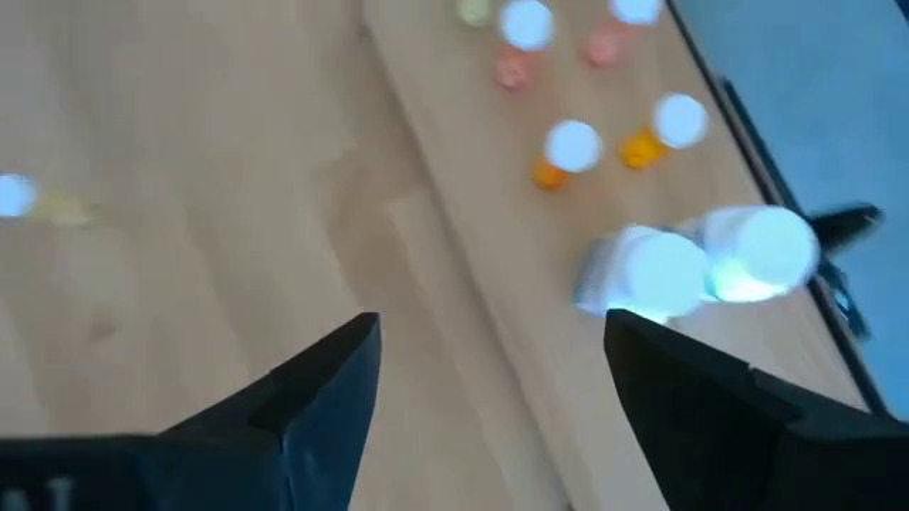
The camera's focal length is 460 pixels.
Along the approach axis only, how far from the fingertips to the white bottle at (759, 243) in cm?
Answer: 10.2
how much further forward from the gripper tips to the pale yellow bottle at (54, 206)
(Unit: cm)
Answer: 20.6
Tell me the sideways distance I'd have to cover to line up with the orange-bodied bottle at (627, 27). (Unit: cm) Use signs: + is right.
Answer: 9.3
What depth does the camera see the orange-bodied bottle at (627, 27) at in cm?
Answer: 27.2
what's the side-to-side gap from the fingers to the pale yellow bottle at (54, 206)
(Unit: cm) Use signs: + is right.
Answer: -28.2
